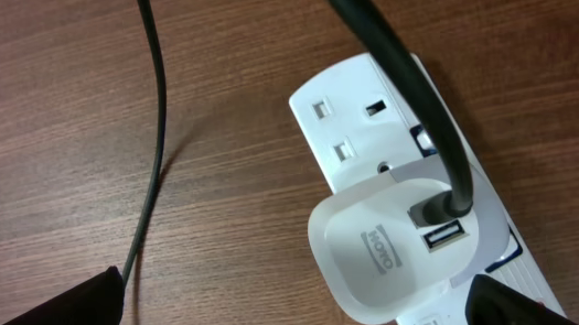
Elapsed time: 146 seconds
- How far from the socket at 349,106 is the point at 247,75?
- about 7.1 centimetres
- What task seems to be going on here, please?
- Handling a plug at a power strip
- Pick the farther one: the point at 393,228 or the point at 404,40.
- the point at 404,40
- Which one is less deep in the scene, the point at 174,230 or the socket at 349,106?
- the socket at 349,106
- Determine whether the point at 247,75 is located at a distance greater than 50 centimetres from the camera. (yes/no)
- no
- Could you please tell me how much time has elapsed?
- 146 seconds have elapsed.
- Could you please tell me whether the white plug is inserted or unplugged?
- Inserted
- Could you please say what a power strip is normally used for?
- Supplying electricity to several devices
